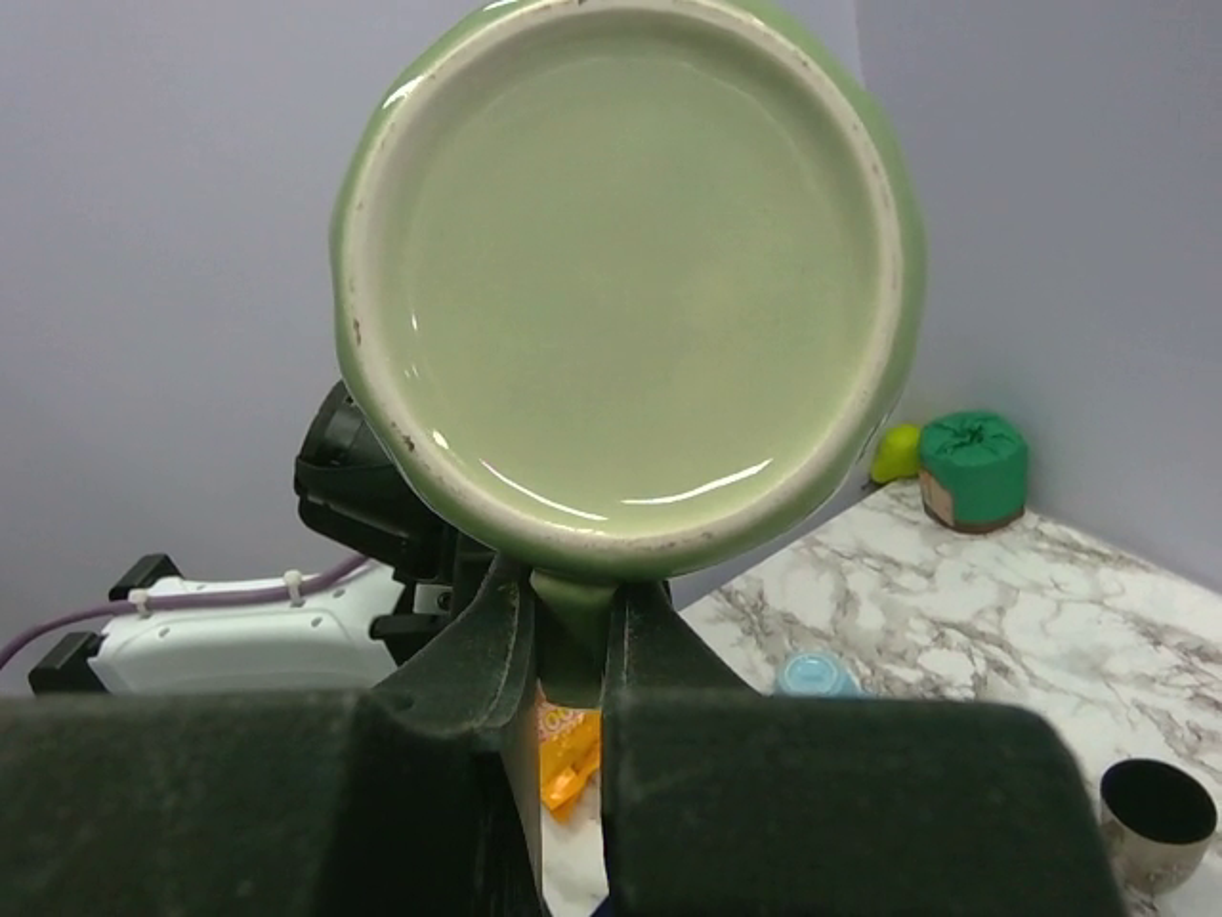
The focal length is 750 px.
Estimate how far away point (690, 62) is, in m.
0.089
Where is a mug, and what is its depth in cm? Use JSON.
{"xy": [631, 239], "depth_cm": 9.3}
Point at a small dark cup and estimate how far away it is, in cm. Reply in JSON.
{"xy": [1159, 816], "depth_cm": 54.8}
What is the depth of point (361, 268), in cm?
9.2
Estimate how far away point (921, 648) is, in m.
0.790
